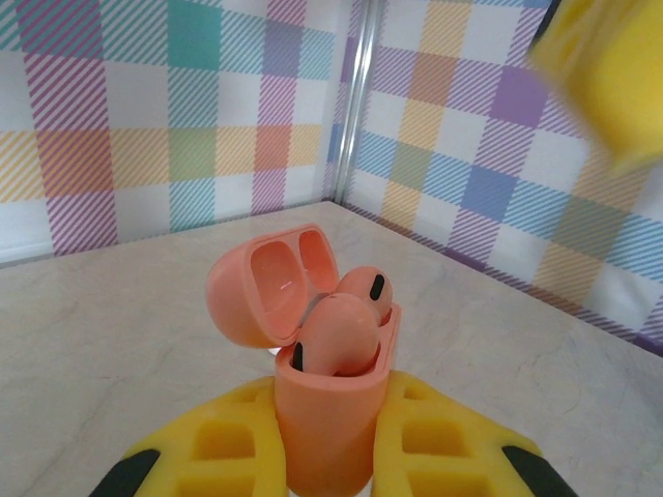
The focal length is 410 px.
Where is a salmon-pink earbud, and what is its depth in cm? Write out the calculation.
Position in the image: (337, 339)
Edges: (301, 329), (379, 340)
Span in the image = sqrt((379 - 301)^2 + (340 - 329)^2) = 79 px
Physical span ≈ 1.4 cm
Depth = focal length * physical span / span in the image = 410 * 1.4 / 79 = 7.3 cm
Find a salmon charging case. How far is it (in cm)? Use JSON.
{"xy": [272, 279], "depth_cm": 8.6}
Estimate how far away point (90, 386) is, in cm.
37.0
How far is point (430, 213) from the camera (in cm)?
85.9
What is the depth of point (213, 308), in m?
0.072
